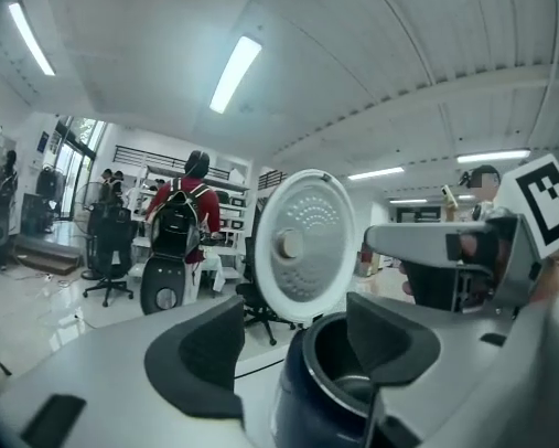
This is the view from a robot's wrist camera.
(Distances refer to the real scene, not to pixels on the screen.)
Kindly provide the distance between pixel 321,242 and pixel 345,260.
10.1 centimeters
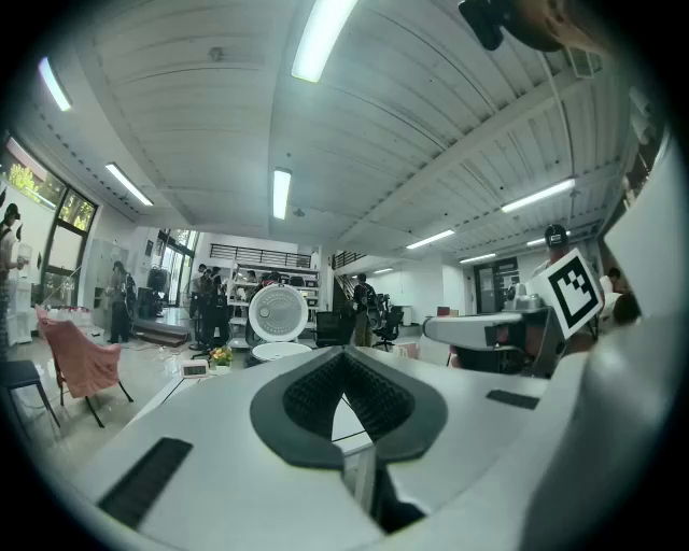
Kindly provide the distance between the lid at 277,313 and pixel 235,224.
371.0 centimeters
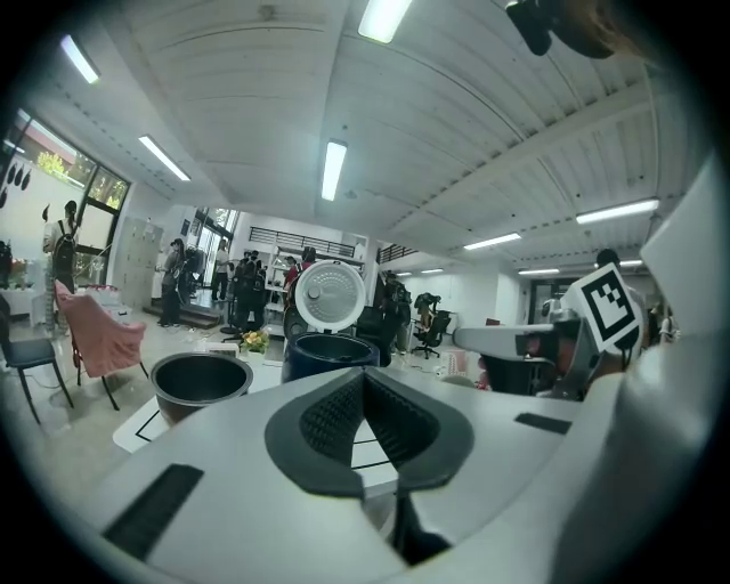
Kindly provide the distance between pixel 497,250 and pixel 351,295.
513.8 centimeters
